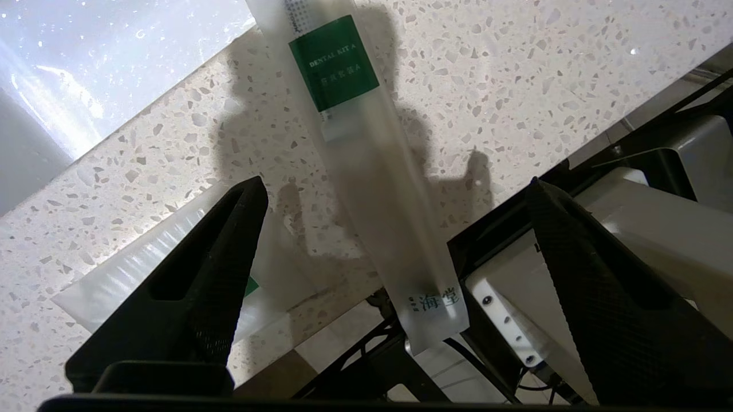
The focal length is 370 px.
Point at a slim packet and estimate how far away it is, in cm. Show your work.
Location: (367, 172)
Edge pixels: (330, 178), (407, 142)
Size in the image = √((407 − 330)² + (178 − 142)²) = 85 px
True size ≈ 3.7 cm
Distance = focal length × true size ÷ size in the image = 370 × 3.7 ÷ 85 = 16.1 cm
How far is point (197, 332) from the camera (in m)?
0.076
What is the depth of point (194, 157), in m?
0.157
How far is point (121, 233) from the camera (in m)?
0.160
